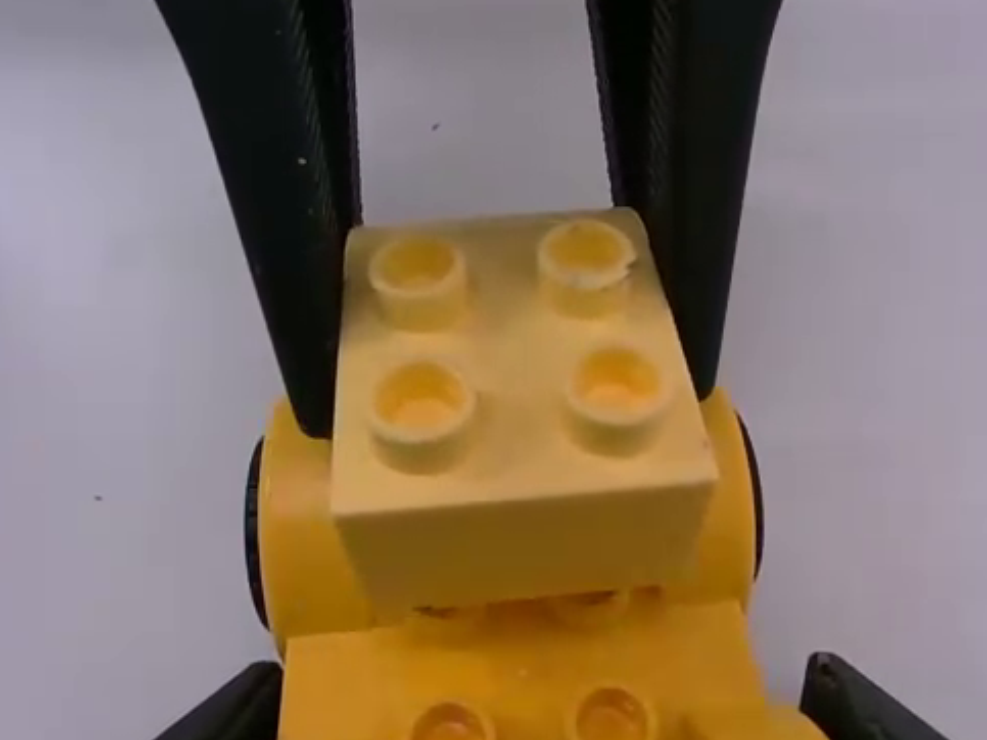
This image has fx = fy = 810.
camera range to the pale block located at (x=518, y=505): 7 centimeters
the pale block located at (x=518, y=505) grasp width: 3 centimeters
